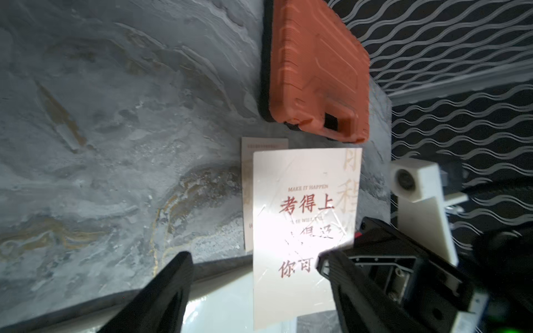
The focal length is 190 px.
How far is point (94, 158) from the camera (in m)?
0.154
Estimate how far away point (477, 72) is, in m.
0.559
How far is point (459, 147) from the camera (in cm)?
58.0
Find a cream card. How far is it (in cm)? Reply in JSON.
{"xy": [306, 182], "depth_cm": 15.3}
